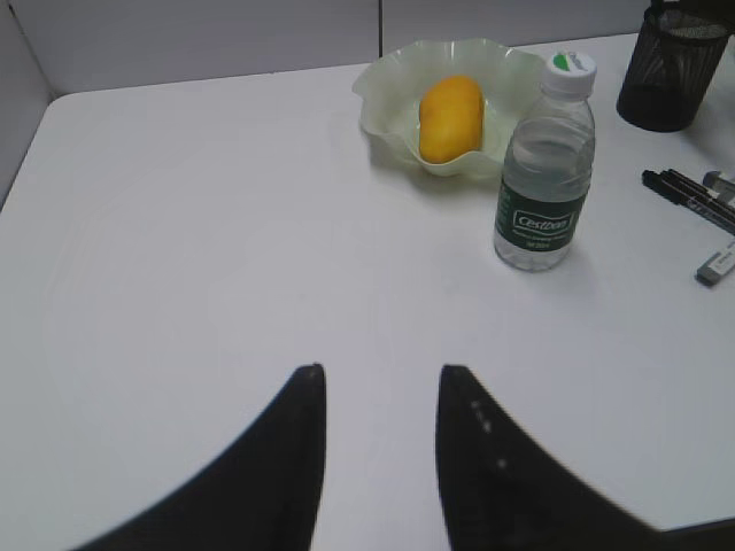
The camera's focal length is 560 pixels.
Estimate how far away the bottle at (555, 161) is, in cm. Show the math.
Actual span: about 5.7 cm
Opposite edges: (507, 153), (590, 168)
Span in pixels = sqrt((590 - 507)^2 + (168 - 153)^2) = 84 px
Distance from the camera = focal length * actual span / span in pixels = 560 * 5.7 / 84 = 38.0 cm
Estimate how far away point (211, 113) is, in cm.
62.5
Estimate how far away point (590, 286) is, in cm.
44.1
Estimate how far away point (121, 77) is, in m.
0.655
